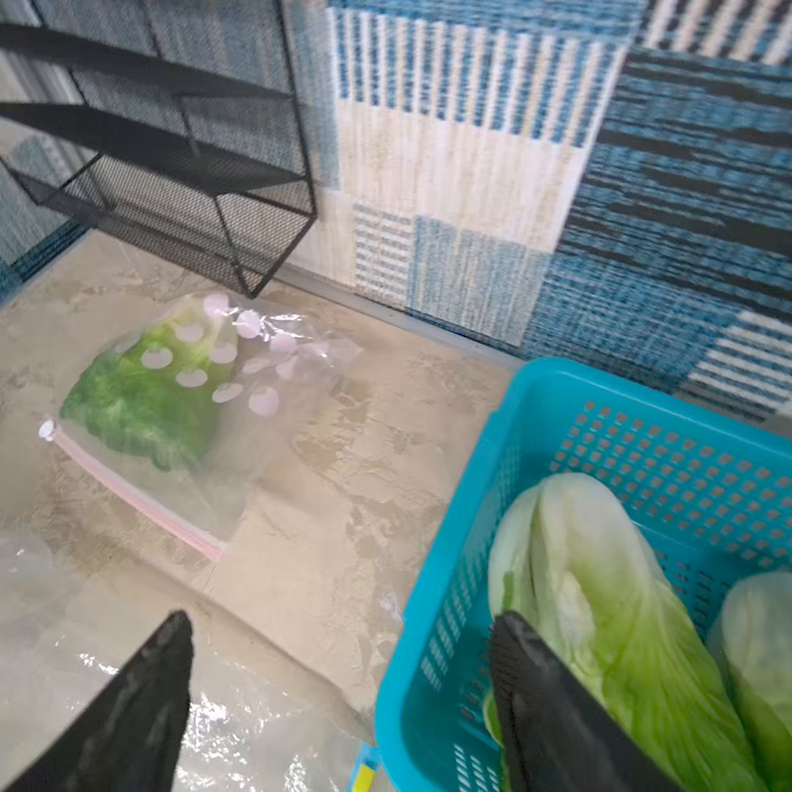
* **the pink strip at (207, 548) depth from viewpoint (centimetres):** 36
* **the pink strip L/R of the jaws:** left
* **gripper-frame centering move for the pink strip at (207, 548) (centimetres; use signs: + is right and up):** -11, -18
